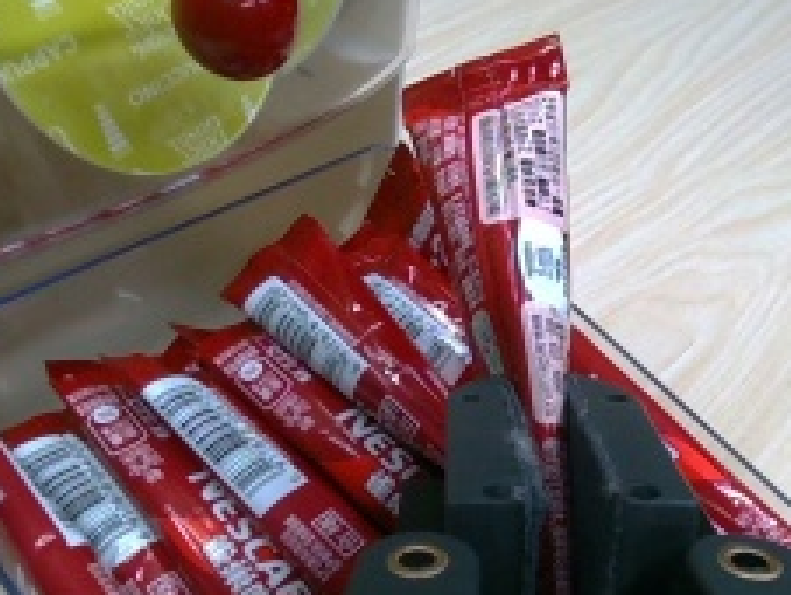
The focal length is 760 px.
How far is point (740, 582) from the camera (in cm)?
6.7
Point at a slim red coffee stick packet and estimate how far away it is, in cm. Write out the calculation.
Position in the image: (85, 498)
Endpoints: (101, 563), (147, 526)
Size in pixels = √((147 - 101)² + (563 - 526)²) = 59 px
Real size ≈ 1.1 cm
Depth = focal length × real size / size in pixels = 760 × 1.1 / 59 = 14.2 cm
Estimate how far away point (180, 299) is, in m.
0.168
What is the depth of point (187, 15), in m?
0.103
